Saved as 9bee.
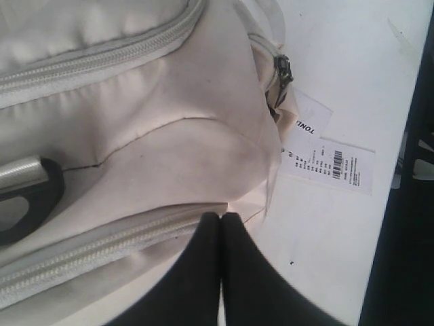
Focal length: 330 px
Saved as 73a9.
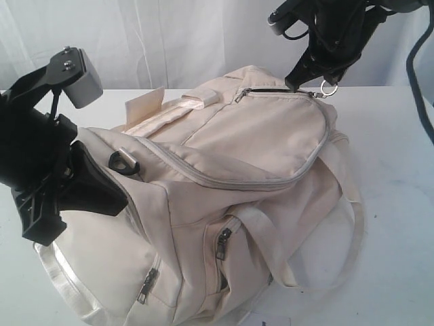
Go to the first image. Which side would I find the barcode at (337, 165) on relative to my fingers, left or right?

Right.

